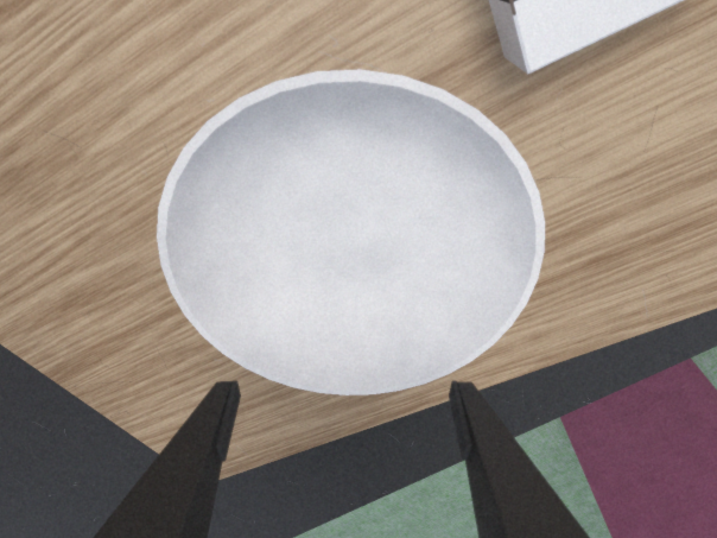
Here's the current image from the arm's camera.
### In terms of depth, which comes first from the camera: the bowl near column 350, row 232 or the surface at column 544, row 58?
A) the surface at column 544, row 58
B) the bowl near column 350, row 232
A

### In terms of depth, which comes first from the camera: the surface at column 100, row 499 or the surface at column 579, row 56?
A) the surface at column 100, row 499
B) the surface at column 579, row 56
B

### In terms of depth, which comes first from the camera: the surface at column 571, row 493 or the surface at column 697, row 316?
A) the surface at column 697, row 316
B) the surface at column 571, row 493
A

### In terms of depth, which comes first from the camera: the surface at column 617, row 444 or the surface at column 272, row 246?
A) the surface at column 617, row 444
B) the surface at column 272, row 246
B

